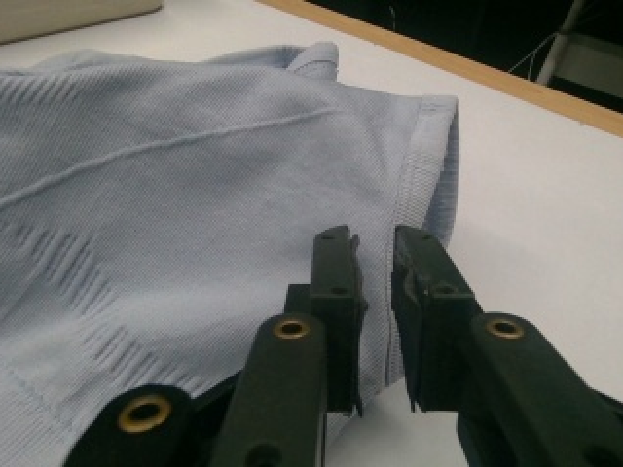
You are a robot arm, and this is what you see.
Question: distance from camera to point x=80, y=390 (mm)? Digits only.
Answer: 125

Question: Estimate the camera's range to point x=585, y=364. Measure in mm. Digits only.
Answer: 172

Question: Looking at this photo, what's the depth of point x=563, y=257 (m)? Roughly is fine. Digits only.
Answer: 0.22

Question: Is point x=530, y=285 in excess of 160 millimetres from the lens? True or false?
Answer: True.

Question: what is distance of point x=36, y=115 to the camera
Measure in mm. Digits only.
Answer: 158

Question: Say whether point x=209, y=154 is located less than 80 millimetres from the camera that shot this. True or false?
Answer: False.

